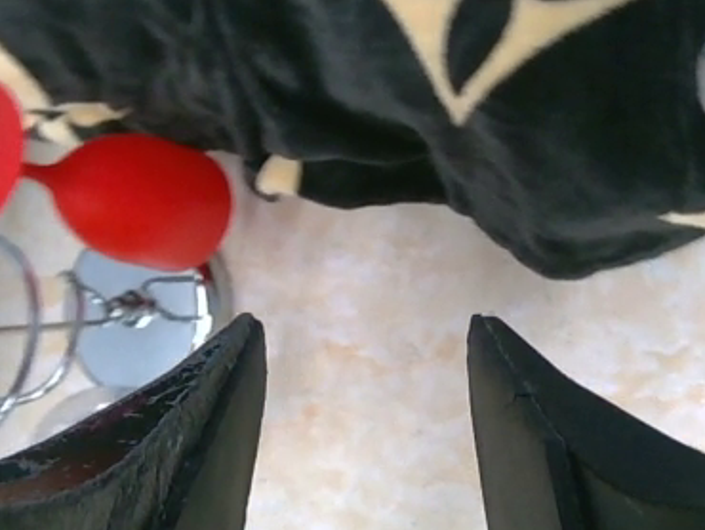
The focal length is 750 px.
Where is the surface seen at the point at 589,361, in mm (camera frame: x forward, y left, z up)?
(464, -149, -60)

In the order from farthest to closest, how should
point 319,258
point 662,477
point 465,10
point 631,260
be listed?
point 319,258 > point 631,260 > point 465,10 > point 662,477

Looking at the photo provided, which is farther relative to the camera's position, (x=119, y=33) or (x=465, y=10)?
(x=119, y=33)

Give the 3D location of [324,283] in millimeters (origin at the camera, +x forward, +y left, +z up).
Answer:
(539, 19, -12)

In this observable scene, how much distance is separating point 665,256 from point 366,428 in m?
0.229

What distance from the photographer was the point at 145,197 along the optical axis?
42.9 centimetres

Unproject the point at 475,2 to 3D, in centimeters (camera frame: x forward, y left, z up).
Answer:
(31.5, -5.3, 11.3)

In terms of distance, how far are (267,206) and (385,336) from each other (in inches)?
5.23

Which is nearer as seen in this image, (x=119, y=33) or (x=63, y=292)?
(x=119, y=33)

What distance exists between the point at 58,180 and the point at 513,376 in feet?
1.150

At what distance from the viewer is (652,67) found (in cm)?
32.1

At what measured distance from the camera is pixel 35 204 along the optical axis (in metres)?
0.653

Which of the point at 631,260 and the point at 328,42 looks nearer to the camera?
the point at 328,42

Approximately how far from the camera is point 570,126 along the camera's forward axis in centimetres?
33.1

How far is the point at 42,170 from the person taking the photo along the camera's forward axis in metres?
0.401

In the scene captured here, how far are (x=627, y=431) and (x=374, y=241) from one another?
43.9 cm

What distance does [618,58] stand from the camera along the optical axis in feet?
1.040

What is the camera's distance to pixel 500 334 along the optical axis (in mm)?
131

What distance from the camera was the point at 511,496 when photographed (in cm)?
10.7

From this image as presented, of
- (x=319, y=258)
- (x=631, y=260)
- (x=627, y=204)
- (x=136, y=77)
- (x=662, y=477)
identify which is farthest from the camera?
(x=319, y=258)

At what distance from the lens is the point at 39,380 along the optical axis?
644 millimetres

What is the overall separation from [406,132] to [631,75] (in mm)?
131

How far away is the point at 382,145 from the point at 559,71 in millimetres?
124
